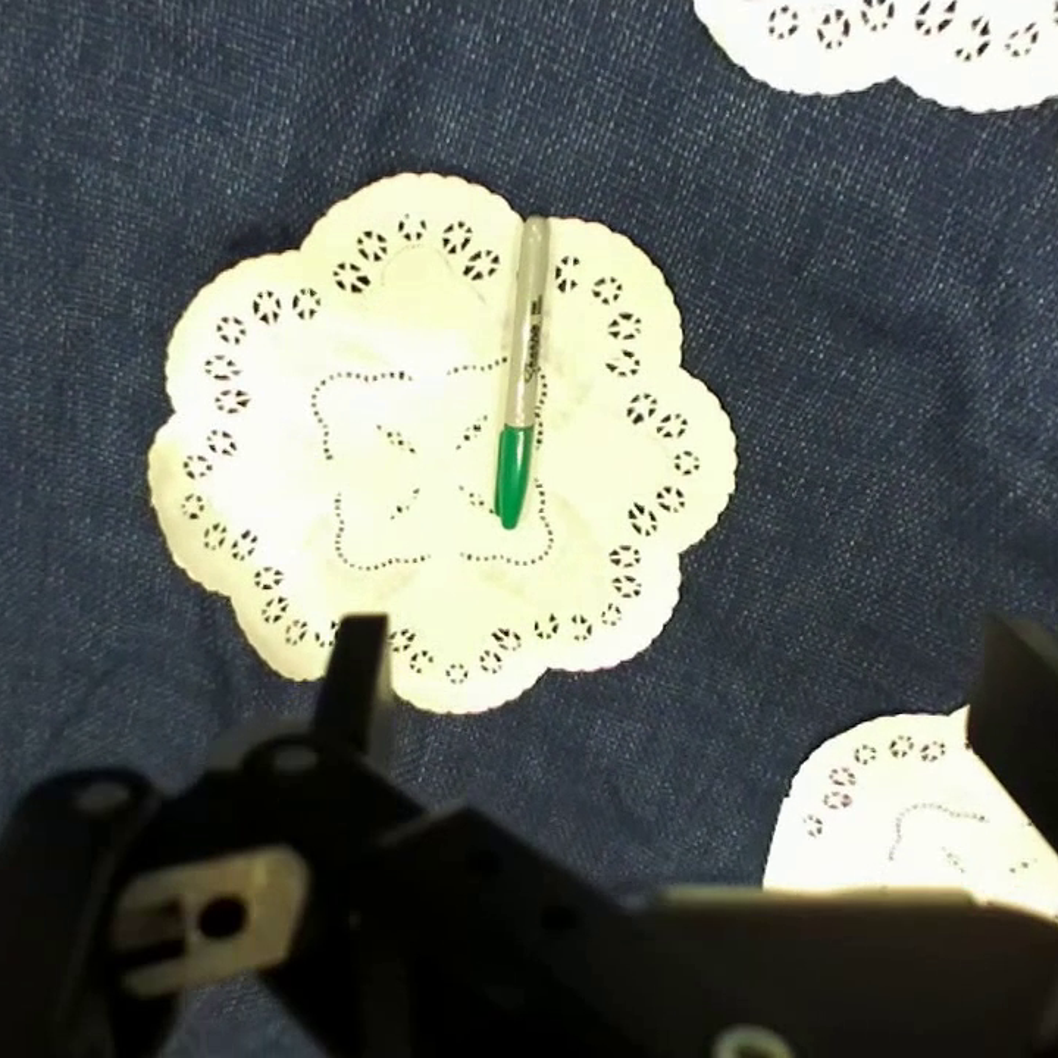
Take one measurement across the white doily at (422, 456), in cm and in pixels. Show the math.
Physical span ≈ 24.4 cm
Opposite edges: (181, 566), (679, 340)
Span in the image = √((679 − 181)² + (566 − 340)²) = 547 px
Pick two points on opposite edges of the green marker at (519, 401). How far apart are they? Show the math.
Physical span ≈ 13.4 cm
Opposite edges: (508, 528), (537, 218)
Span in the image = √((537 − 508)² + (528 − 218)²) = 311 px
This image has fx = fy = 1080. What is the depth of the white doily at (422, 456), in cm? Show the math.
Distance from the camera = focal length × physical span / span in the image = 1080 × 24.4 / 547 = 48.2 cm
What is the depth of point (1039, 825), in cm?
14.1
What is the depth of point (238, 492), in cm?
48.1
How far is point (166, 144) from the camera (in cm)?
42.1
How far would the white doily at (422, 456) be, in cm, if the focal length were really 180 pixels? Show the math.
Distance from the camera = focal length × physical span / span in the image = 180 × 24.4 / 547 = 8.0 cm
